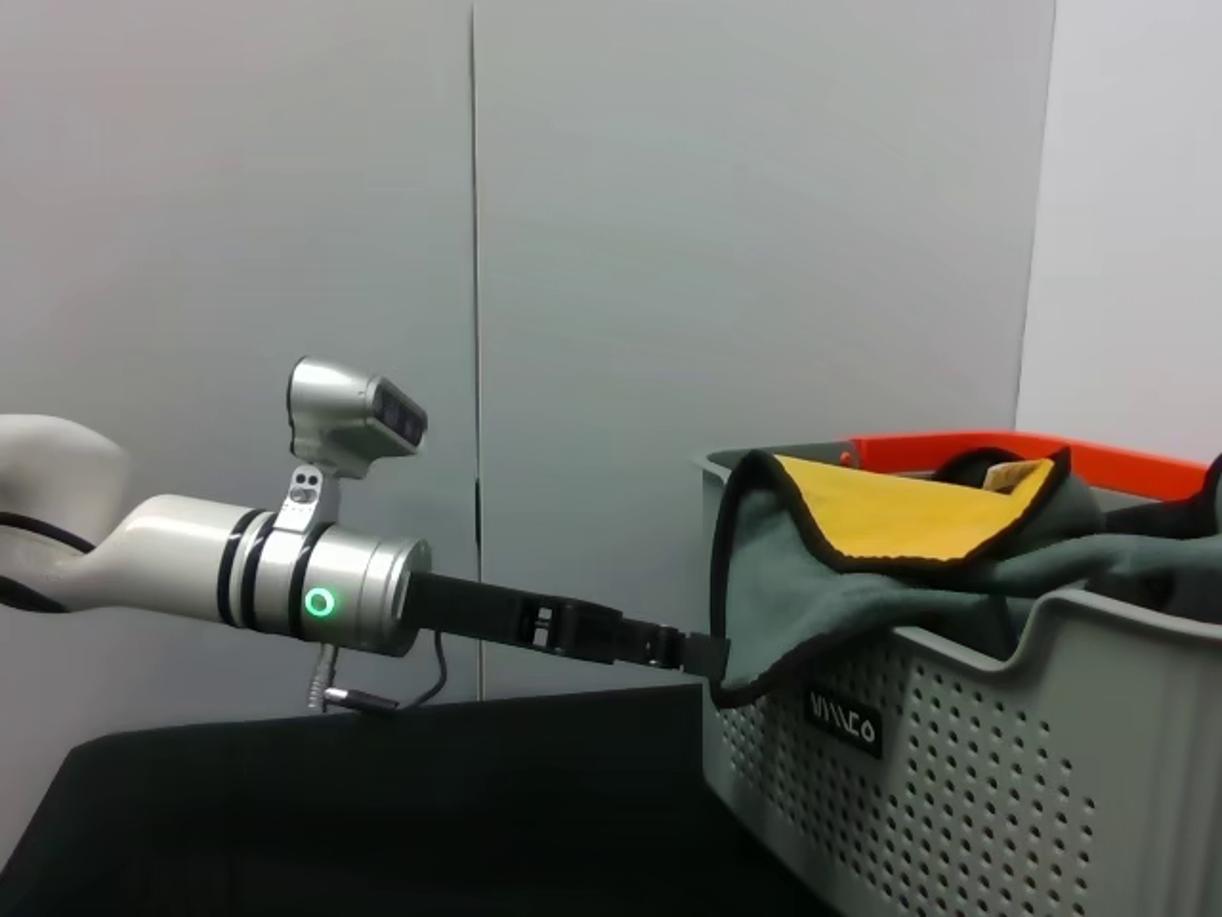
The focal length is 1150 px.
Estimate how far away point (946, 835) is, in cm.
47.6
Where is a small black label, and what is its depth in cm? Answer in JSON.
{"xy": [837, 715], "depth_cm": 53.0}
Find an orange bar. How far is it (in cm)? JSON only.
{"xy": [1114, 469], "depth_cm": 69.7}
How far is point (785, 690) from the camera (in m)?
0.569
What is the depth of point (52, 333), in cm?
69.9
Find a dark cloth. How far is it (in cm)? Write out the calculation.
Pixel: (566, 807)
Endpoints: (44, 801), (718, 801)
Size in the image = 718 − 44 = 674 px
Physical size ≈ 38.1 cm
Distance = focal length × physical size / size in the image = 1150 × 38.1 / 674 = 65.0 cm
